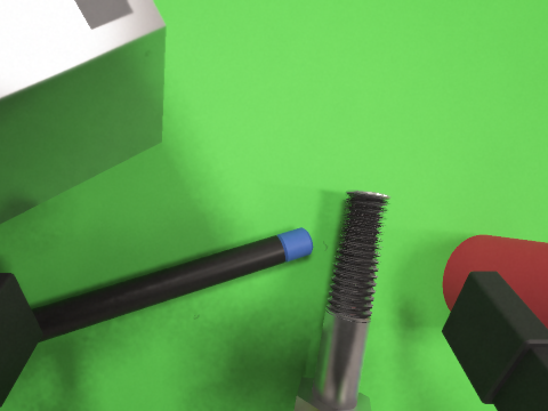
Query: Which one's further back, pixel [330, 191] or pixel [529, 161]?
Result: Pixel [529, 161].
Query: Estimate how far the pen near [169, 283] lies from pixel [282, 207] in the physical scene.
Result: 0.048 m.
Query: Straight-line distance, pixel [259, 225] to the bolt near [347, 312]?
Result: 0.042 m.
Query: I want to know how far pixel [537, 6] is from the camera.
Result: 0.163 m.
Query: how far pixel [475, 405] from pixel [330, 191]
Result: 0.119 m.
